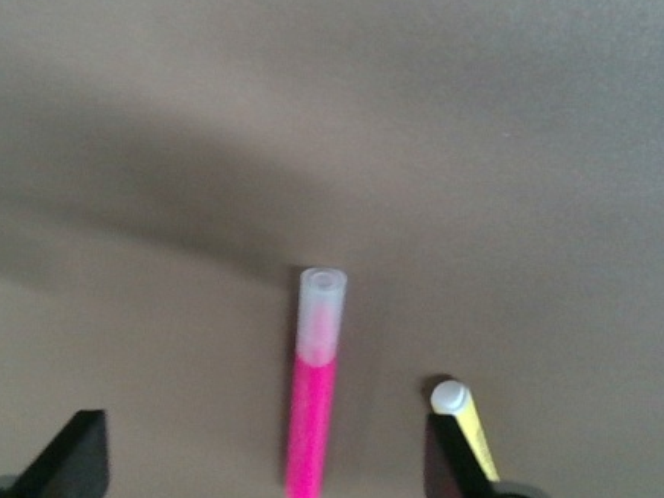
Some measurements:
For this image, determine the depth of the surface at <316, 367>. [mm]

227 mm.

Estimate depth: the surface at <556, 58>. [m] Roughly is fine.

0.17 m.

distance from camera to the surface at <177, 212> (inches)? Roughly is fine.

8 in.

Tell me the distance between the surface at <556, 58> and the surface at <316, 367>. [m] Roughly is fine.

0.13 m.

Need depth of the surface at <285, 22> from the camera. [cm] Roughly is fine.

16 cm.

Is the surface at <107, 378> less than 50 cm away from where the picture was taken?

Yes.

